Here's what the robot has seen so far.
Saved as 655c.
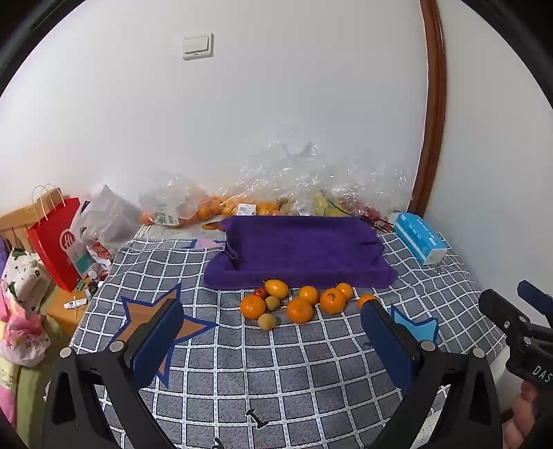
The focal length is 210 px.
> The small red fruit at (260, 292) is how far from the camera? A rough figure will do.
355 mm.
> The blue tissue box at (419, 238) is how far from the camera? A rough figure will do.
444 mm.
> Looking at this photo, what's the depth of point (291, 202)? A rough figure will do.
587 mm.
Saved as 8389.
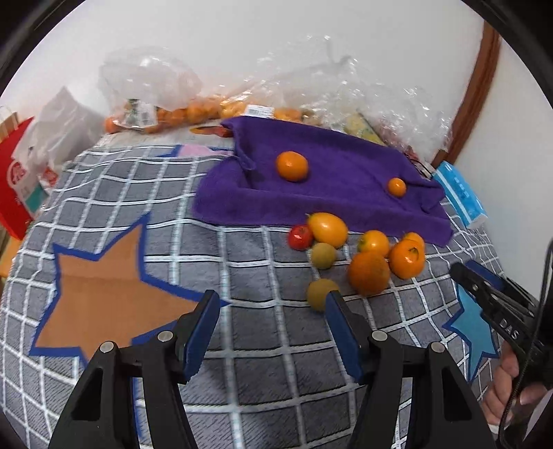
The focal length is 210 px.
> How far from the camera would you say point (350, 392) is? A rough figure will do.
118 mm.
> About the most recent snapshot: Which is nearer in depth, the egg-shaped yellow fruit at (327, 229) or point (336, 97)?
The egg-shaped yellow fruit at (327, 229).
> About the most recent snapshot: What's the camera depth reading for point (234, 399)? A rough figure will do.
108 mm.
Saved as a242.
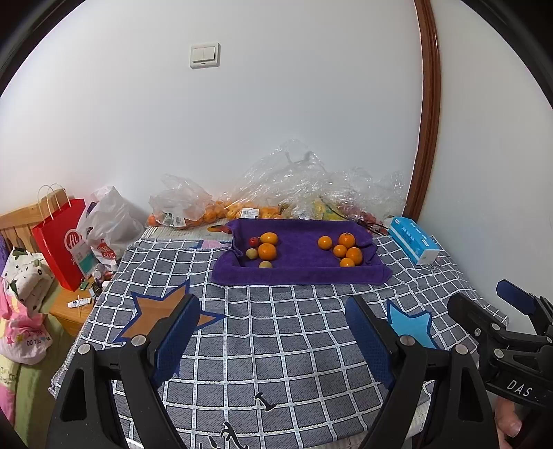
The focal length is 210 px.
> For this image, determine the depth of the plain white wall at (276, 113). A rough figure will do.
558 mm.
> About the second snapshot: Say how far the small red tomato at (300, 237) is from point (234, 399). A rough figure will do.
144 mm.
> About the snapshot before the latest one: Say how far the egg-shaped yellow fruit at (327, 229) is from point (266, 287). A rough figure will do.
79 mm.
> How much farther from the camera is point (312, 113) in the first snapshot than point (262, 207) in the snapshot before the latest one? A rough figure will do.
335 mm.
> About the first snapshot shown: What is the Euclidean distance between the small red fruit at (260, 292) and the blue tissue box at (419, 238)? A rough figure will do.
412 mm.
